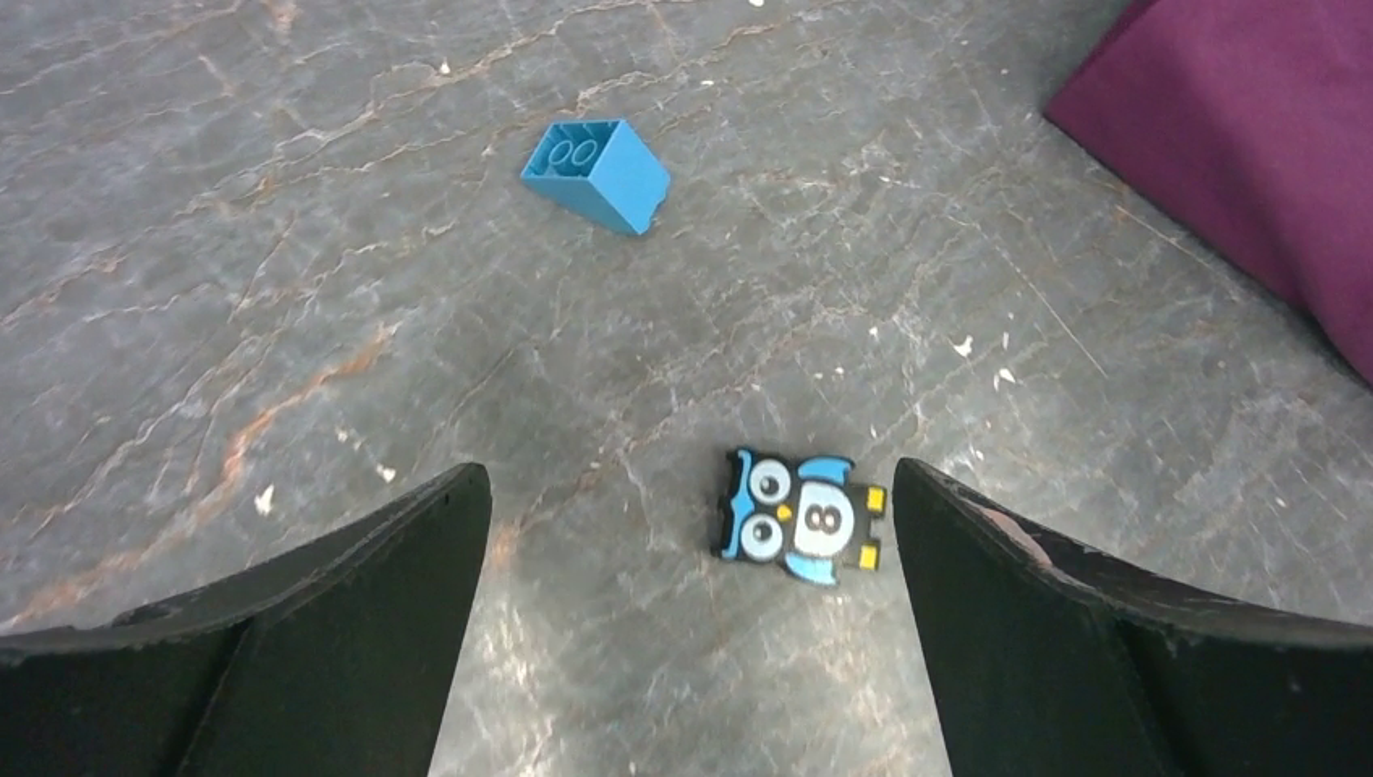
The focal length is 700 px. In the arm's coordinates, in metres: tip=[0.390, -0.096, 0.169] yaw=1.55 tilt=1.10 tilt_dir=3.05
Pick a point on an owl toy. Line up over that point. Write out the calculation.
Owl toy: pixel (803, 513)
Spot straight below the gripper: (645, 510)
Offset right in the image ≈ 0.066 m
Offset up in the image ≈ -0.003 m
Image right, in the arm's axes = (cos(yaw), sin(yaw)) = (cos(1.55), sin(1.55)) = (0.021, 1.000)
Image up, in the arm's axes = (-sin(yaw), cos(yaw)) = (-1.000, 0.021)
Move = offset right × image right + offset up × image up = 0.066 × (0.021, 1.000) + (-0.003) × (-1.000, 0.021) = (0.004, 0.066) m
Goal = tip + move = (0.390, -0.096) + (0.004, 0.066) = (0.394, -0.030) m
Length of the move = √(0.004² + 0.066²) = 0.066 m
Lined up before the move (within 0.02 m)? 0.066 ≥ 0.02, so no
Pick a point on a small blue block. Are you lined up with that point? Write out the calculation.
Small blue block: pixel (593, 169)
Spot straight below the gripper: (645, 510)
Offset right in the image ≈ -0.024 m
Offset up in the image ≈ 0.135 m
Image right, in the arm's axes = (cos(yaw), sin(yaw)) = (cos(1.55), sin(1.55)) = (0.021, 1.000)
Image up, in the arm's axes = (-sin(yaw), cos(yaw)) = (-1.000, 0.021)
Move = offset right × image right + offset up × image up = -0.024 × (0.021, 1.000) + 0.135 × (-1.000, 0.021) = (-0.136, -0.021) m
Goal = tip + move = (0.390, -0.096) + (-0.136, -0.021) = (0.254, -0.117) m
Length of the move = √((-0.136)² + (-0.021)²) = 0.138 m
Lined up (within 0.02 m)? 0.138 ≥ 0.02, so no
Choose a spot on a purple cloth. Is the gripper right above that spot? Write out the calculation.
Purple cloth: pixel (1213, 101)
Spot straight below the gripper: (645, 510)
Offset right in the image ≈ 0.237 m
Offset up in the image ≈ 0.169 m
Image right, in the arm's axes = (cos(yaw), sin(yaw)) = (cos(1.55), sin(1.55)) = (0.021, 1.000)
Image up, in the arm's axes = (-sin(yaw), cos(yaw)) = (-1.000, 0.021)
Move = offset right × image right + offset up × image up = 0.237 × (0.021, 1.000) + 0.169 × (-1.000, 0.021) = (-0.164, 0.241) m
Goal = tip + move = (0.390, -0.096) + (-0.164, 0.241) = (0.226, 0.145) m
Length of the move = √((-0.164)² + 0.241²) = 0.292 m
Lined up (within 0.02 m)? 0.292 ≥ 0.02, so no
